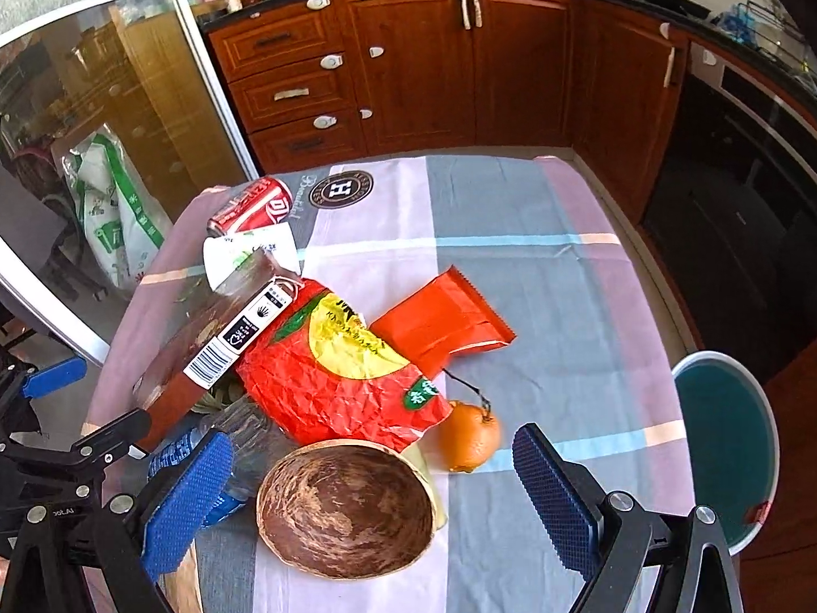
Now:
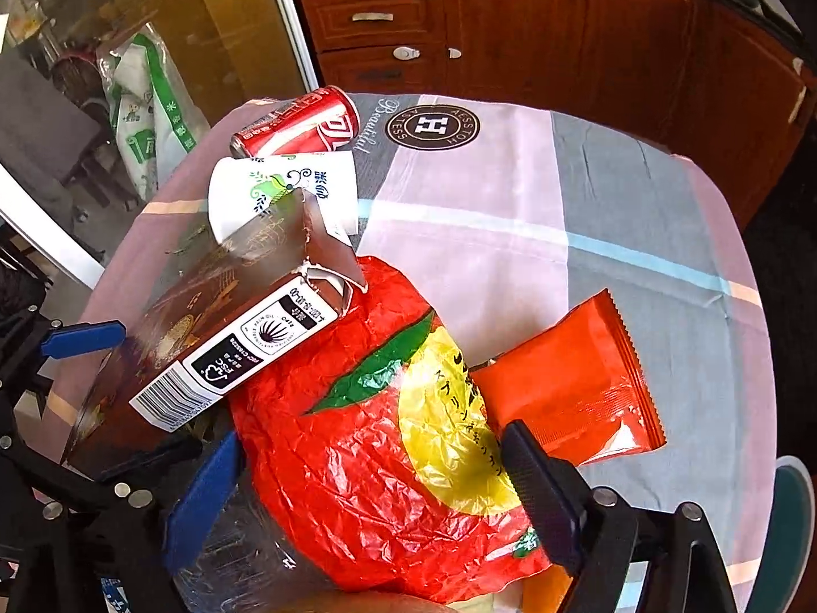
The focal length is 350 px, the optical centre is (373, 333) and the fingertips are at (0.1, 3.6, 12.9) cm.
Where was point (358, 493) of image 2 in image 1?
[291, 377]
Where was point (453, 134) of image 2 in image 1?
[355, 192]
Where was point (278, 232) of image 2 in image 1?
[252, 268]
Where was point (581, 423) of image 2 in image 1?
[444, 333]
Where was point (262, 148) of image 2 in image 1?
[231, 227]
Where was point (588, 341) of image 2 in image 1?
[442, 293]
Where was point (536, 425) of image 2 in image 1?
[415, 340]
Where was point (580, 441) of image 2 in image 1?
[446, 342]
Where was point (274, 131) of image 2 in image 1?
[238, 215]
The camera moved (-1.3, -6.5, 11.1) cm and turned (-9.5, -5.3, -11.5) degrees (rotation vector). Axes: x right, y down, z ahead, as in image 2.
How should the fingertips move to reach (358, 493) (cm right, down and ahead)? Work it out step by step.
Match in image 1: (291, 377)
Lens distortion: small
Without the rotation = (291, 377) rotated by (9.5, 5.3, 11.5) degrees = (323, 305)
Parallax in y = 305 - 493 = -188 px
Pixels from centre = 305 - 333 = -28 px
Depth = (focal length × move down - pixels from centre × move ahead) / parallax = (350 × (-6.5) - (-28) × 11.1) / (-188) = (-2275 - (-310.8)) / (-188) = -1964.2 / (-188) = 10.4 cm
Right of the camera ≈ -0.5 cm
Down from the camera ≈ 5.2 cm
Offset = (right, down, depth) - fingertips = (-0.5, 5.2, 10.4) - (0.1, 3.6, 12.9) = (-0.6, 1.6, -2.5) cm
Would the fingertips close on that exact spot? maybe
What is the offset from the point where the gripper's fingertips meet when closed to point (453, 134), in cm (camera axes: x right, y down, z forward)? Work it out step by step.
Match in image 1: (355, 192)
Lens distortion: too large to triangulate
Depth by eye ≈ 25.6 cm
Right of the camera ≈ 6.8 cm
Down from the camera ≈ -16.8 cm
Offset = (right, down, depth) - fingertips = (6.8, -16.8, 25.6) - (0.1, 3.6, 12.9) = (6.7, -20.4, 12.7) cm
Would the fingertips close on that exact spot? no
